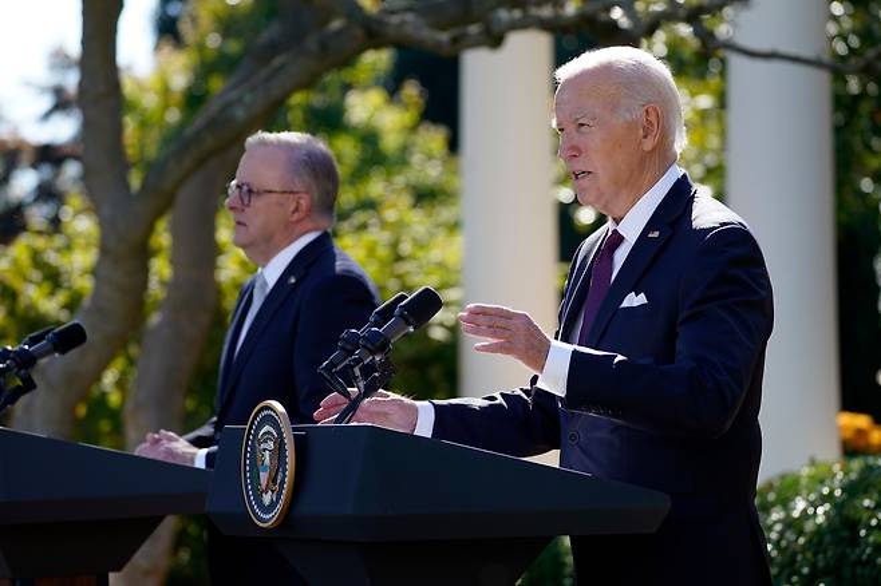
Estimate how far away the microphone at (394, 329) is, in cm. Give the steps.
Edge pixels: (350, 361), (437, 291)
True size across the line of sight ≈ 24.9 cm
Apparent size = √((437 - 350)² + (361 - 291)²) = 112 px
Focal length ≈ 3190 px
Depth = focal length · true size / apparent size = 3190 · 24.9 / 112 = 709.2 cm
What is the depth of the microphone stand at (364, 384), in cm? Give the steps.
Edge pixels: (334, 419), (392, 364)
True size across the line of sight ≈ 18.0 cm
Apparent size = √((392 - 334)² + (419 - 364)²) = 80 px
Depth = focal length · true size / apparent size = 3190 · 18.0 / 80 = 717.8 cm
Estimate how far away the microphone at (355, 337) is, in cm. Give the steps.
Edge pixels: (404, 292), (322, 376)
True size across the line of sight ≈ 26.2 cm
Apparent size = √((404 - 322)² + (376 - 292)²) = 117 px
Depth = focal length · true size / apparent size = 3190 · 26.2 / 117 = 714.3 cm
